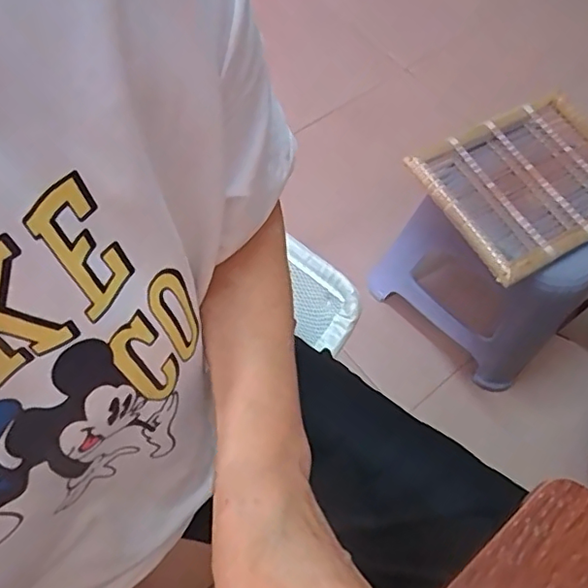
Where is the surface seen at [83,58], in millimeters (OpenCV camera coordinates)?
(-75, -84, 195)

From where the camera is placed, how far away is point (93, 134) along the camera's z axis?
8.26 inches

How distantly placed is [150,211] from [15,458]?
124mm

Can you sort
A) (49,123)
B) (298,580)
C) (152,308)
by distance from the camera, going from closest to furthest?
(49,123) → (298,580) → (152,308)

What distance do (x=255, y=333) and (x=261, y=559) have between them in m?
0.120

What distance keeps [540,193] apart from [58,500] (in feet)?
2.378

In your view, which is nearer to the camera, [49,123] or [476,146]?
[49,123]

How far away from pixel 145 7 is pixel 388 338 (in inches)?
35.85

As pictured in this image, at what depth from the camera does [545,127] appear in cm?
83.7

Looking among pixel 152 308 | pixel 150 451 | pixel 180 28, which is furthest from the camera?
pixel 150 451

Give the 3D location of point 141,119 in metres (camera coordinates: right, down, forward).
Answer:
(-0.062, -0.071, 0.223)

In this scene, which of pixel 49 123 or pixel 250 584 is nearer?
pixel 49 123

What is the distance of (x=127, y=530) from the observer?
0.380 meters

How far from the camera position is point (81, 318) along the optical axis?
0.238 m

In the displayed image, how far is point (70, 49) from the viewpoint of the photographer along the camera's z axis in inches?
7.49

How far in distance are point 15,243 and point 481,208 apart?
69.7cm

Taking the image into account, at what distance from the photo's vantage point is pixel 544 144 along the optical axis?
82.9cm

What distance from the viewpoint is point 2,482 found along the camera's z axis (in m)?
0.256

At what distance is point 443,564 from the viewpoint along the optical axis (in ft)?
1.460

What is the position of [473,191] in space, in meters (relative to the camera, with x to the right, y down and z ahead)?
(0.258, -0.148, 0.796)

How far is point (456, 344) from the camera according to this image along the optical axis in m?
0.985

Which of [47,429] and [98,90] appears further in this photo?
[47,429]

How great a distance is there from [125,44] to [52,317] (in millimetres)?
111
